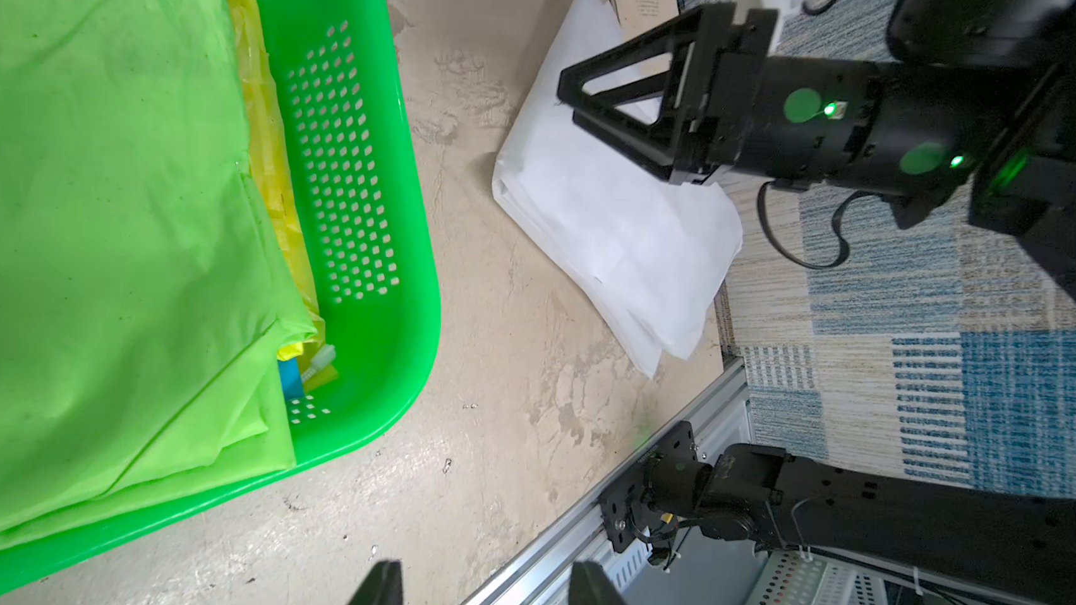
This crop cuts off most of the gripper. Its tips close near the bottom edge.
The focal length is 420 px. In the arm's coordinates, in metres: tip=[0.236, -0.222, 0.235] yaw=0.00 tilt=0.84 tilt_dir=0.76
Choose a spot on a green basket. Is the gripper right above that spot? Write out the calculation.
Green basket: pixel (362, 172)
Spot straight below the gripper: (273, 450)
Gap right in the picture ≈ 0.025 m
Gap up in the picture ≈ 0.150 m
Picture right, in the arm's axes = (cos(yaw), sin(yaw)) = (cos(0.00), sin(0.00)) = (1.000, 0.000)
Picture up, in the arm's axes = (-sin(yaw), cos(yaw)) = (0.000, 1.000)
Move = gap right × picture right + gap up × picture up = 0.025 × (1.000, 0.000) + 0.150 × (0.000, 1.000) = (0.025, 0.150) m
Goal = tip + move = (0.236, -0.222) + (0.025, 0.150) = (0.261, -0.072) m
Distance to move = √(0.025² + 0.150²) = 0.152 m
Lined up (within 0.02 m)? 0.152 ≥ 0.02, so no
